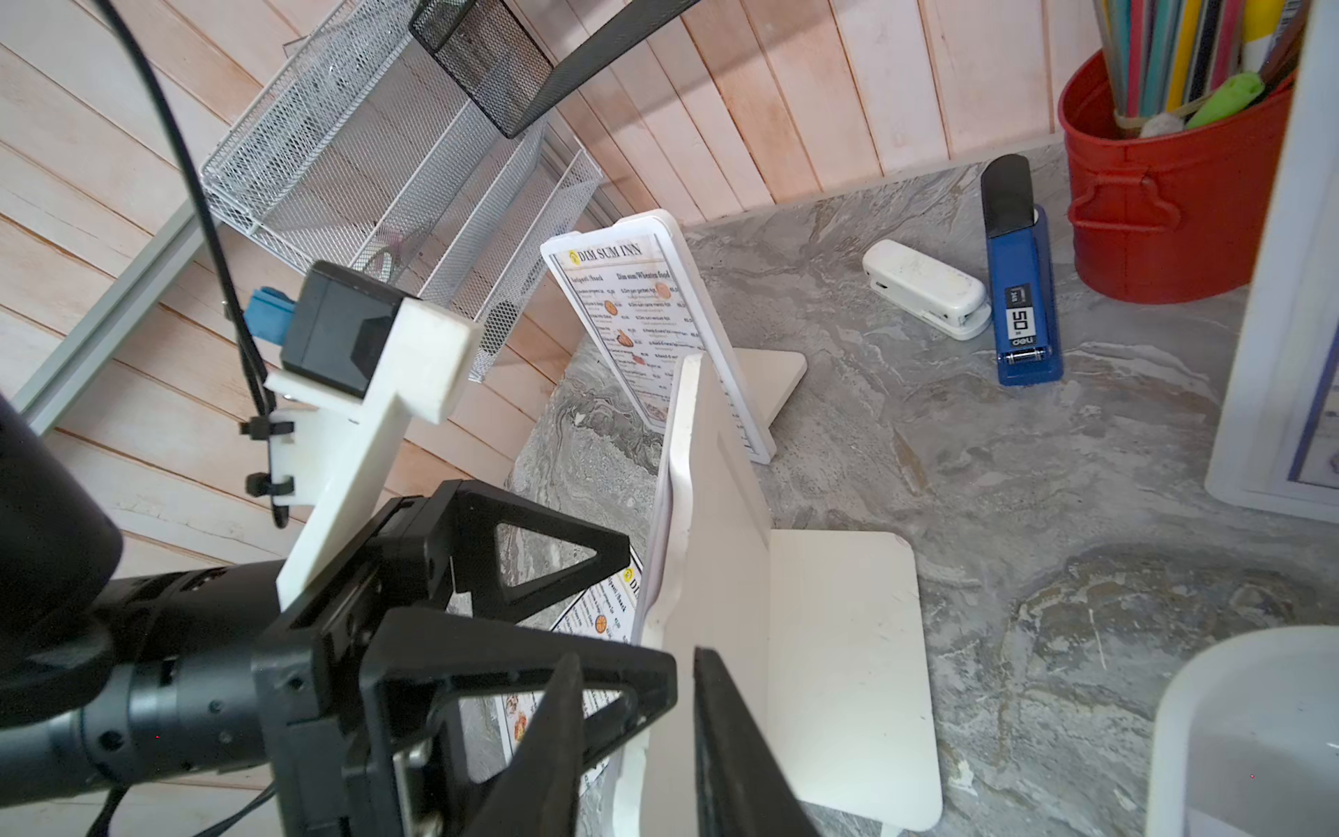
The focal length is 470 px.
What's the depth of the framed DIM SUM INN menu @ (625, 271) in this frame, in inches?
13.8in
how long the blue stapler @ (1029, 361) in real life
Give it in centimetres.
15.2cm
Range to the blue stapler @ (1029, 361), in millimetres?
301mm
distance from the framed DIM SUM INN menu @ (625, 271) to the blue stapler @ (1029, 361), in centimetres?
27.6cm
